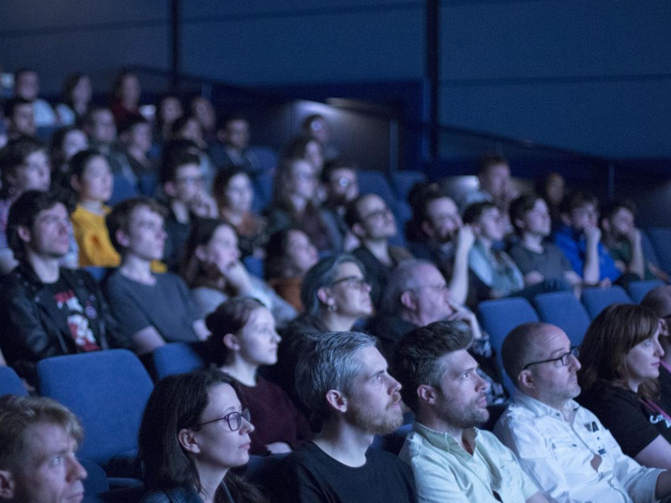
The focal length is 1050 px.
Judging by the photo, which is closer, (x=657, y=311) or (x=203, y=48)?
(x=657, y=311)

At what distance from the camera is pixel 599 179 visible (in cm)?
617

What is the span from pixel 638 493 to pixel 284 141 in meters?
4.70

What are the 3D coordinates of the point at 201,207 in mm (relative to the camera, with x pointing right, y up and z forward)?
(-567, 188, 4443)

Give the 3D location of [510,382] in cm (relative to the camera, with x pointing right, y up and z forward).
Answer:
(56, -42, 347)

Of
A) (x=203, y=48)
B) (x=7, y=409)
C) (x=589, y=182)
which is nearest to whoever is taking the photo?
(x=7, y=409)

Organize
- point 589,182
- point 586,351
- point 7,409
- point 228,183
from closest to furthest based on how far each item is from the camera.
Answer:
point 7,409
point 586,351
point 228,183
point 589,182

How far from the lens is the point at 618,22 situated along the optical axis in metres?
6.15

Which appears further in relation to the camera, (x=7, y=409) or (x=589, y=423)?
(x=589, y=423)

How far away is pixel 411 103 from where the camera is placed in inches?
263

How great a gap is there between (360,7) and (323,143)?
962 mm

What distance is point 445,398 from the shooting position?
233cm

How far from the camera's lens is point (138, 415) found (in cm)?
255

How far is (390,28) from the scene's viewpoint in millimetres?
6755

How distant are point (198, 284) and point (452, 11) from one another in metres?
3.54

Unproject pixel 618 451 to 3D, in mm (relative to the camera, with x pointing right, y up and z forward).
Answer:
(704, -502, 2716)

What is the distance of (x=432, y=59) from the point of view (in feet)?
21.9

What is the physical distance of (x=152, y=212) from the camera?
11.4 ft

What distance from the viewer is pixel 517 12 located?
6.39 meters

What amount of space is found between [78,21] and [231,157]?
7.20 feet

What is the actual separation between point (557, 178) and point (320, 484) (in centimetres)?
423

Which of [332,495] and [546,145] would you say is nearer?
[332,495]

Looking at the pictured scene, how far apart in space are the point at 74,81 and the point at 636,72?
11.1ft
